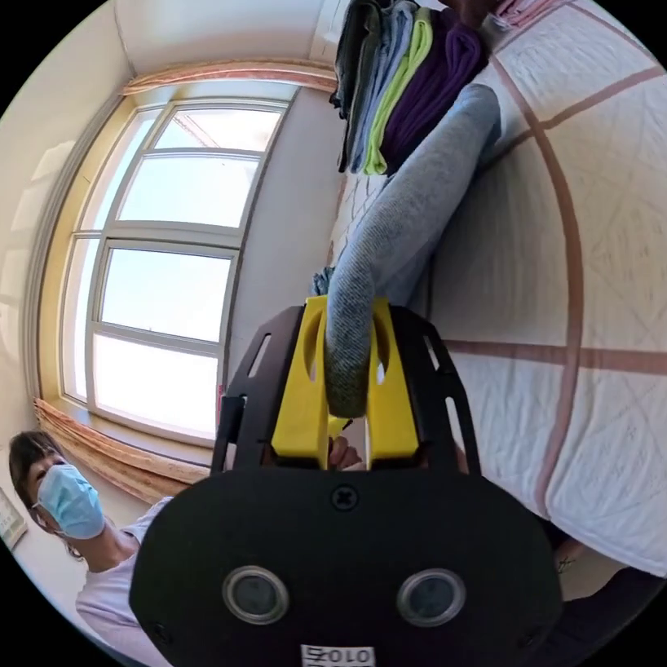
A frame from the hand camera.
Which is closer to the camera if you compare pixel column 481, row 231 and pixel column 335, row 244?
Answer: Pixel column 481, row 231, it seems.
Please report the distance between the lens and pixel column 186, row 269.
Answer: 140.2 centimeters or so.
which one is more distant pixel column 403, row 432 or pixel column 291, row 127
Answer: Pixel column 291, row 127 is farther.
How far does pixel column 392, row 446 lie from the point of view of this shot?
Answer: The camera is 6.1 centimeters from pixel column 392, row 446.
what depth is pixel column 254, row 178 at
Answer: Approximately 127.9 centimeters.
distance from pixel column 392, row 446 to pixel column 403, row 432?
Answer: Around 0.6 centimeters, point to point.
